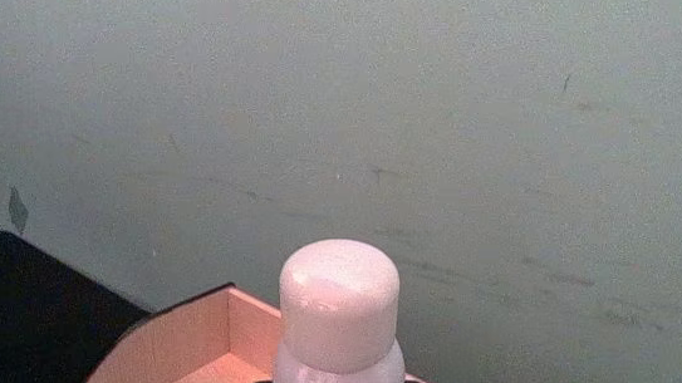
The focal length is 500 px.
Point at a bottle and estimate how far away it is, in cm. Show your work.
Location: (338, 368)
Endpoints: (272, 374), (404, 367)
Span in pixels = √((404 - 272)² + (374 - 367)²) = 132 px
True span ≈ 3.8 cm
Distance from the camera = focal length · true span / span in pixels = 500 · 3.8 / 132 = 14.4 cm
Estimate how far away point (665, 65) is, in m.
0.228
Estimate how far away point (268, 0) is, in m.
0.352
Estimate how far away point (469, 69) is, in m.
0.282
